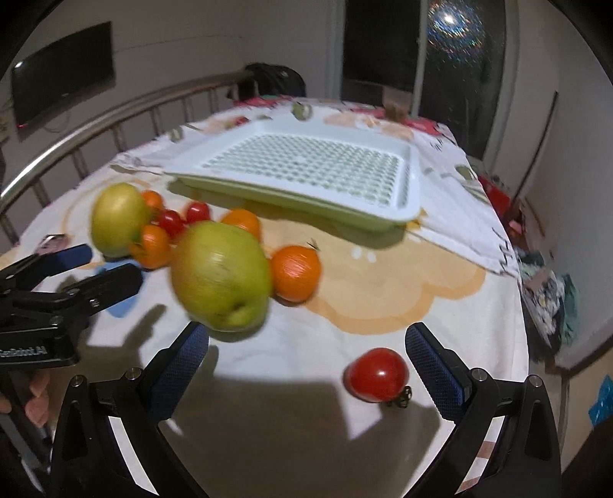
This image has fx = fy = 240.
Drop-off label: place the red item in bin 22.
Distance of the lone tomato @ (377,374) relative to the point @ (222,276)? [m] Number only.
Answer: 0.093
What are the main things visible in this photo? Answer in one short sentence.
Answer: Green, orange and red round produce, a white and green tray, a patterned tablecloth, a black gripper and a wall-mounted screen are in view.
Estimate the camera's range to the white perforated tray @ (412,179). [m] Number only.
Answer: 0.228
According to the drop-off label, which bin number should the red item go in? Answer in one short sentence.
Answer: The red item should go in bin 22.
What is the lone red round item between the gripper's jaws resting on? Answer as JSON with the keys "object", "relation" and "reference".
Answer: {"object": "red round item", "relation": "on", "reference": "tablecloth"}
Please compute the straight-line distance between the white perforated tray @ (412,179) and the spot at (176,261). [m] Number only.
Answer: 0.235
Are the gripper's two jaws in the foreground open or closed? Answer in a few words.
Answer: Open, spread apart
